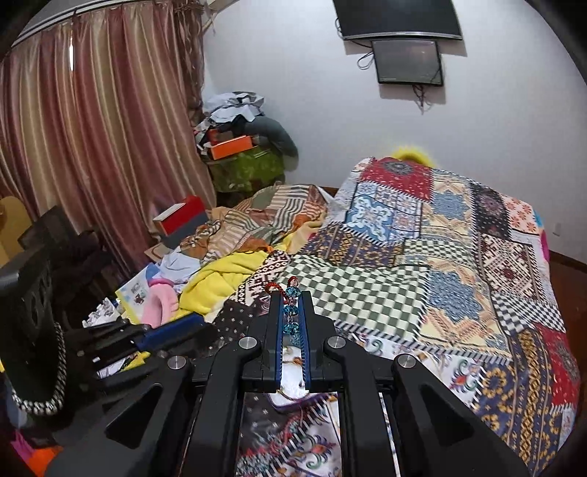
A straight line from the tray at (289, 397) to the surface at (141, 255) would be 165.9 cm long.
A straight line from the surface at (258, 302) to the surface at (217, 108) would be 159.2 cm long.
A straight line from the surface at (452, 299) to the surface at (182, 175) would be 182.2 cm long.
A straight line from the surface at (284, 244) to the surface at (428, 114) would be 116.2 cm long.
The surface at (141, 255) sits 146.1 cm from the camera.
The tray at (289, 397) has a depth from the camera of 21.8 cm.
